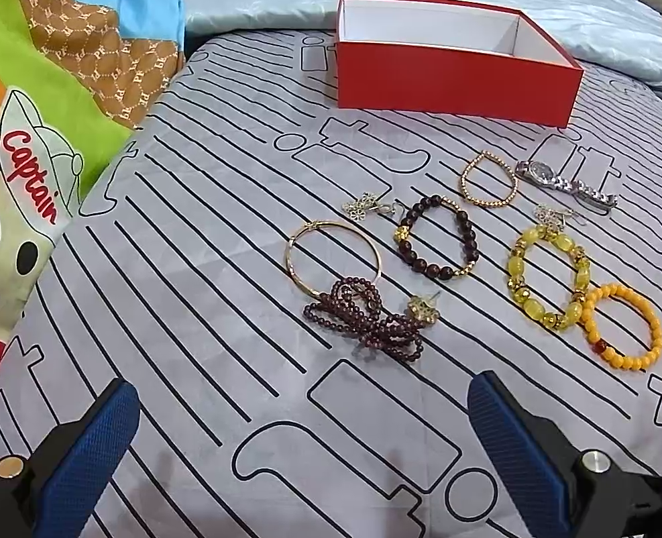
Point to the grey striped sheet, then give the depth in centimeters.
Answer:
(180, 333), 21.5 centimeters

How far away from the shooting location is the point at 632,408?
0.178m

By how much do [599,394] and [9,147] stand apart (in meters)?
0.410

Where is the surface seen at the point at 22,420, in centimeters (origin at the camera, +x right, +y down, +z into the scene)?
(-16.9, 8.7, 17.1)

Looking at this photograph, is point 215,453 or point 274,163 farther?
point 274,163

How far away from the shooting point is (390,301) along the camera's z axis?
0.753 feet

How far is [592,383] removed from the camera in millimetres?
191

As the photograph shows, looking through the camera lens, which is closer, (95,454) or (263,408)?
(95,454)

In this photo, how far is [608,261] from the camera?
0.800ft

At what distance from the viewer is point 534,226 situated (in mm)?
265

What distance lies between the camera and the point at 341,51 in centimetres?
30.7

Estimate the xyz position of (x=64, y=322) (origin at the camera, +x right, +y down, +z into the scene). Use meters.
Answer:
(-0.163, 0.034, 0.214)

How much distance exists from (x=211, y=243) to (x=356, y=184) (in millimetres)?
109

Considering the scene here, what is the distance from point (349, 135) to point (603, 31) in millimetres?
565

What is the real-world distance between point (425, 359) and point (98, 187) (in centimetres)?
27.6

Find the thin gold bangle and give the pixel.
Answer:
[334, 255]

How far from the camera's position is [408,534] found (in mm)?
151

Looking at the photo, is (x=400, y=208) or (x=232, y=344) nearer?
(x=232, y=344)

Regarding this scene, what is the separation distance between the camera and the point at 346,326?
0.213 meters
